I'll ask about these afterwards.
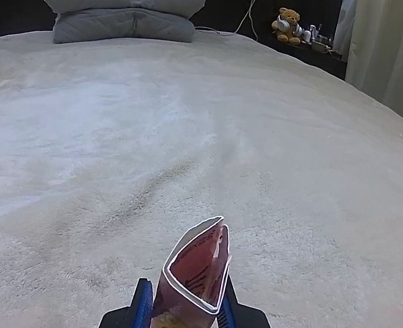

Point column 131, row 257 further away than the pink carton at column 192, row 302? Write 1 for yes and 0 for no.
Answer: 1
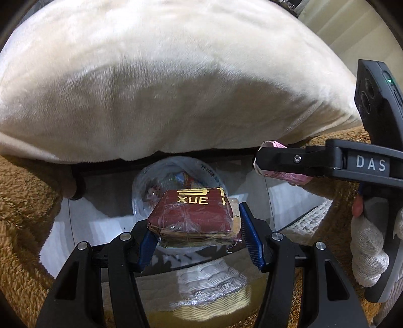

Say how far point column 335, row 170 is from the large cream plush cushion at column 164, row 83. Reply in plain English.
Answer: Roughly 12.9 cm.
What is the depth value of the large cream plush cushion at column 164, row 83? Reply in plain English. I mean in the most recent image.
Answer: Close to 10.5 cm.
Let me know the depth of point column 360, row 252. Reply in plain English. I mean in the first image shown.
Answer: About 22.2 cm.
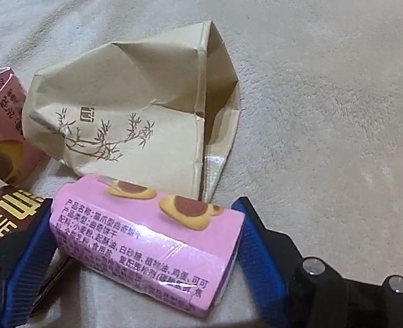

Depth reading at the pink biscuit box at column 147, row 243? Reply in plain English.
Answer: Looks like 9.7 cm.
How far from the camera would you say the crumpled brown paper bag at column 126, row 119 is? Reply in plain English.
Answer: Its depth is about 12.6 cm.
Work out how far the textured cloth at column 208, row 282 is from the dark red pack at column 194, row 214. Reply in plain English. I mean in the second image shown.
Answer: It comes to 27.6 cm.
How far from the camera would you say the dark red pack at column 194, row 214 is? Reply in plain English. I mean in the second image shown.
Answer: Roughly 9.3 cm from the viewpoint.
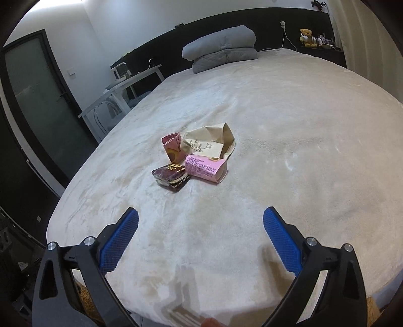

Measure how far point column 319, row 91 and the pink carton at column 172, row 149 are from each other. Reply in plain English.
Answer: Roughly 46.5 cm in a straight line.
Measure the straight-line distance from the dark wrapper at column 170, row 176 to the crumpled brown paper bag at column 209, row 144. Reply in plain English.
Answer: Approximately 8.9 cm.
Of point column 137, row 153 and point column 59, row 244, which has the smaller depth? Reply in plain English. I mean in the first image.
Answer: That would be point column 59, row 244.
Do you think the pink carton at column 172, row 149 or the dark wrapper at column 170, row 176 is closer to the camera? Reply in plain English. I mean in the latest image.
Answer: It looks like the dark wrapper is nearer.
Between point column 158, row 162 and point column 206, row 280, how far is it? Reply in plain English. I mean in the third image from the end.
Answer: The distance is about 30.2 cm.
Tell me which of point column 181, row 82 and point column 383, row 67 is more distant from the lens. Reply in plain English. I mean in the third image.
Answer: I'd go with point column 383, row 67.
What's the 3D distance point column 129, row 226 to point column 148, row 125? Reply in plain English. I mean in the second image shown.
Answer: About 40.6 cm apart.
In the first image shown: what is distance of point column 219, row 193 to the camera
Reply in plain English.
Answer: 25.4 cm, roughly.
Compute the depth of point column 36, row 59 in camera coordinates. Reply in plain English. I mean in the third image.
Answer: That's 19.4 cm.
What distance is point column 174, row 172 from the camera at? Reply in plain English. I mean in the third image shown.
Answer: Looks like 12.4 cm.
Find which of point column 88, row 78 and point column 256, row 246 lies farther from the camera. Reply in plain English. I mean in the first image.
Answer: Point column 88, row 78 is the more distant one.
